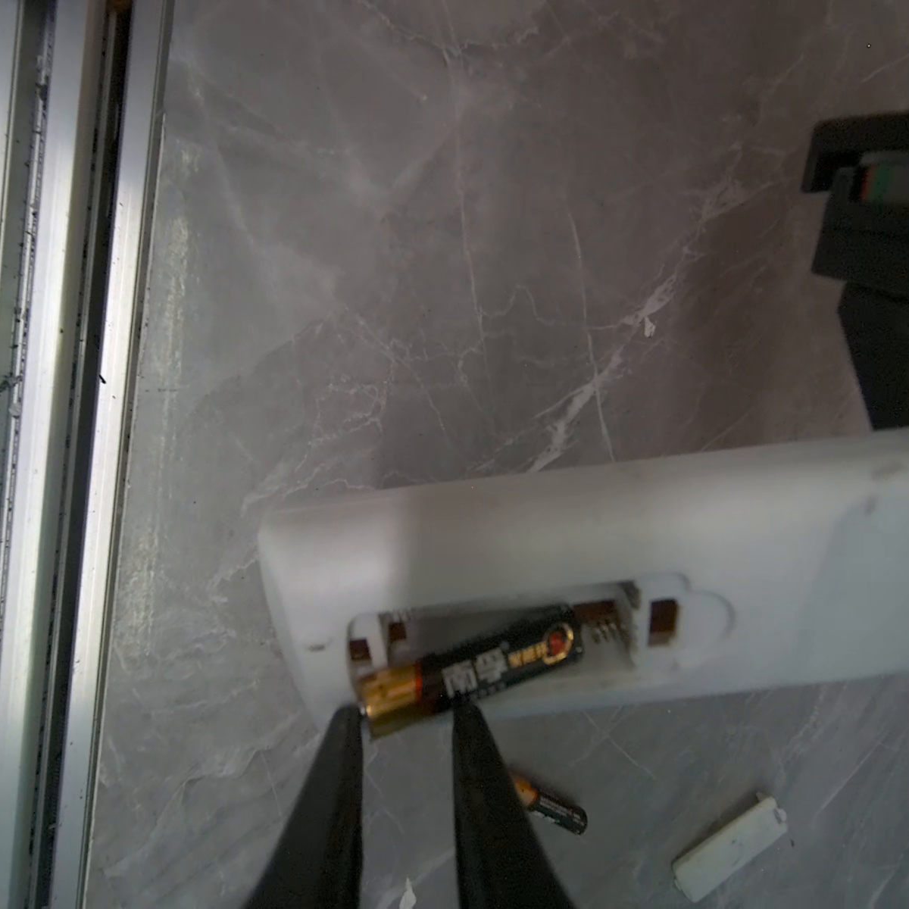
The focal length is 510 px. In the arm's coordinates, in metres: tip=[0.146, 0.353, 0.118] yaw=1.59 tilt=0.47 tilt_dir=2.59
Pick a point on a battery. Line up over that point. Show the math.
Battery: at (412, 692)
Spot straight below the gripper: (411, 731)
Error right in the image ≈ 0.000 m
Error up in the image ≈ 0.008 m
Image right, in the arm's axes = (cos(yaw), sin(yaw)) = (cos(1.59), sin(1.59)) = (-0.019, 1.000)
Image up, in the arm's axes = (-sin(yaw), cos(yaw)) = (-1.000, -0.019)
Move = error right * image right + error up * image up = 0.000 * (-0.019, 1.000) + 0.008 * (-1.000, -0.019) = (-0.008, 0.000) m
New position = tip + move = (0.146, 0.353) + (-0.008, 0.000) = (0.138, 0.353) m
Distance to move = sqrt((-0.008)^2 + 0.000^2) = 0.008 m
Lined up to begin with (within 0.02 m)? 0.008 < 0.02, so yes
